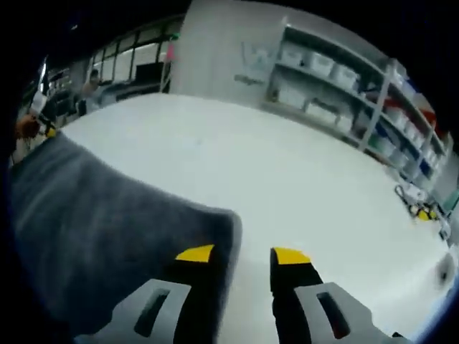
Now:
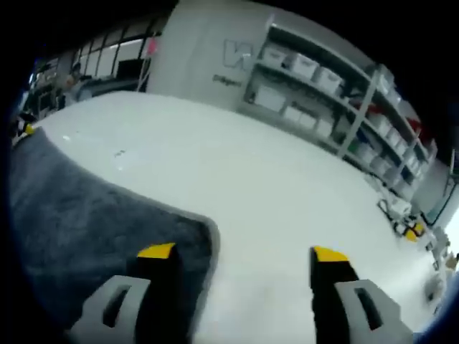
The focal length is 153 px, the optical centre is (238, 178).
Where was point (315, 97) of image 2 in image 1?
[334, 93]
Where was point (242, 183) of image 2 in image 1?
[294, 165]
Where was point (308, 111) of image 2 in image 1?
[329, 107]
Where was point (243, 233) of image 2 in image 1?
[304, 193]
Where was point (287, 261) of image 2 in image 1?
[332, 211]
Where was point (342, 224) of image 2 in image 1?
[364, 197]
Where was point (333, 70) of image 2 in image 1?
[349, 66]
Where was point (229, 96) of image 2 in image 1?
[251, 95]
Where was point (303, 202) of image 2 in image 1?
[335, 179]
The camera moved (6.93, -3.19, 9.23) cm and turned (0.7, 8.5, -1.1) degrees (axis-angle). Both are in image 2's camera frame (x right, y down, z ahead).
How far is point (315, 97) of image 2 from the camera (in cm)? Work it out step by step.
Match in image 1: (334, 93)
Lens distortion: too large to triangulate
Depth by eye ~ 220.2 cm
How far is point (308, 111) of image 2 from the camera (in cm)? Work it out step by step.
Match in image 1: (329, 107)
Lens distortion: too large to triangulate
Depth by eye ~ 235.9 cm
